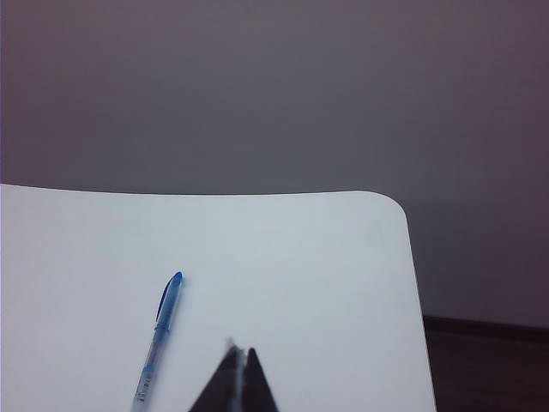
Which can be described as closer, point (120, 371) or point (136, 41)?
point (120, 371)

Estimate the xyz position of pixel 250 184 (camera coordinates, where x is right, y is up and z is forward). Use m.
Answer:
(-0.053, 0.037, 0.700)

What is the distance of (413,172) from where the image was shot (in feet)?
2.076

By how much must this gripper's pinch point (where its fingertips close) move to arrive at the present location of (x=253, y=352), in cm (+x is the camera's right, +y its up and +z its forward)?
(-1.2, -8.0, 21.6)

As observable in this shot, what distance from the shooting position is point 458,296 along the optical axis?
826mm

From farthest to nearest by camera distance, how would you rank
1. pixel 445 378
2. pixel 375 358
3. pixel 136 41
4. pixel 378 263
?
pixel 445 378
pixel 136 41
pixel 378 263
pixel 375 358

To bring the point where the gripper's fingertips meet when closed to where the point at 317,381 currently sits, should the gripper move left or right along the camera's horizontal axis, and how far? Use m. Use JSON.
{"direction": "right", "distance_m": 0.038}

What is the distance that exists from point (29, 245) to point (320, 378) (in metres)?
0.363

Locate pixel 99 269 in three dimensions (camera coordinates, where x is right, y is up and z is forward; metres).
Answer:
(-0.189, -0.067, 0.410)

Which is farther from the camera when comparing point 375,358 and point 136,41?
point 136,41

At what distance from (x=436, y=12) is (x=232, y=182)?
406 millimetres

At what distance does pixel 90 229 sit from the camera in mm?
466

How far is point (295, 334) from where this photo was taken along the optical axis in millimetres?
328

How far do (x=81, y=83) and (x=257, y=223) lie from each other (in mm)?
393

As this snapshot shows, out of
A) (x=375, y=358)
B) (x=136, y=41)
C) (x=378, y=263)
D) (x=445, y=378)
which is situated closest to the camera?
(x=375, y=358)

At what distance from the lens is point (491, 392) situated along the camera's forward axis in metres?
0.983

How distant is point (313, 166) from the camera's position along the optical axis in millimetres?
653

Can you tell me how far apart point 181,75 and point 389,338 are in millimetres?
465

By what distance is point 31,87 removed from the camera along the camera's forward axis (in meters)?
0.633

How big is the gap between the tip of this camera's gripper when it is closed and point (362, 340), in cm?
24.8

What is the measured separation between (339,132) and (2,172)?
0.663 metres

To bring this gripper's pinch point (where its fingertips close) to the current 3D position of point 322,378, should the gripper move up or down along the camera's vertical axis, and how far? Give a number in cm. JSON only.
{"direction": "down", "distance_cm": 9.4}

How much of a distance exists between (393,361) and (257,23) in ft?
1.420

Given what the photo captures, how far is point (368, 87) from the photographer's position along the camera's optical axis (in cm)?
54.9

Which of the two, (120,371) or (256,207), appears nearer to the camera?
(120,371)

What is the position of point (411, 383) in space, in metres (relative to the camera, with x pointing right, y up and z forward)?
(0.097, -0.132, 0.290)

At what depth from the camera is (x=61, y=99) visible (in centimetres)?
64.0
